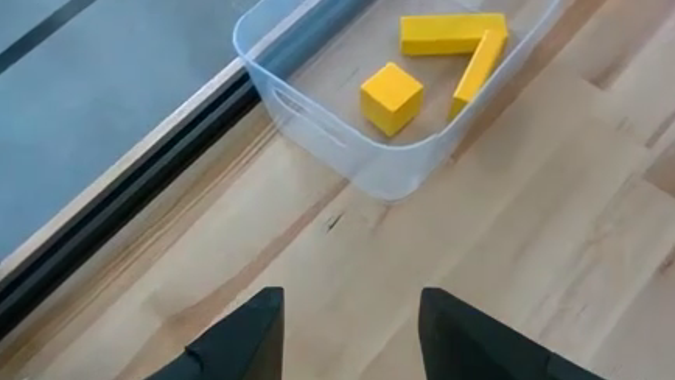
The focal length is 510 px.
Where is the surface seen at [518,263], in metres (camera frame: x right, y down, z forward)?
(0.110, 0.046, 0.310)

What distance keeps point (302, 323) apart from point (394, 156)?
0.375ft

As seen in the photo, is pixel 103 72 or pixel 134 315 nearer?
pixel 134 315

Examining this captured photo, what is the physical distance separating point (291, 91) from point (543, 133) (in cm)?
17.9

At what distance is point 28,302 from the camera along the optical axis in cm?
30.9

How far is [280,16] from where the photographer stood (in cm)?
34.2

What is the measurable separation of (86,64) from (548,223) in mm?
1639

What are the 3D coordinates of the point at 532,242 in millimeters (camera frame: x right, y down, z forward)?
(121, 33, 317)

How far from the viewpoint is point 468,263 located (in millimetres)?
312

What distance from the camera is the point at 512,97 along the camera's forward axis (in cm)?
36.6

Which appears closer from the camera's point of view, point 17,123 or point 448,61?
point 448,61

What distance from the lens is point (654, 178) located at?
33.2 cm

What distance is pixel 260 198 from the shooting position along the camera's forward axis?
0.340m

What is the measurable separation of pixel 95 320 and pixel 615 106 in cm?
37.4

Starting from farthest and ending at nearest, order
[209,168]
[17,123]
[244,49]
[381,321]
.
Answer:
1. [17,123]
2. [209,168]
3. [244,49]
4. [381,321]

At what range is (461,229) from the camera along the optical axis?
322mm

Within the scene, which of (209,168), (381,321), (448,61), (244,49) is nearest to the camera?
(381,321)

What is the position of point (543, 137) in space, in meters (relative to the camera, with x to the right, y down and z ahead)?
(0.139, -0.035, 0.350)

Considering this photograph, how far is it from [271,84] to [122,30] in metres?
1.579

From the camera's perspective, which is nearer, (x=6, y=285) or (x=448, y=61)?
(x=6, y=285)

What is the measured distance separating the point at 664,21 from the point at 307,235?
30.9 centimetres

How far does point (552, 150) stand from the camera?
1.133ft

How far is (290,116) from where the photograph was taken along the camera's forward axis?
0.323 m
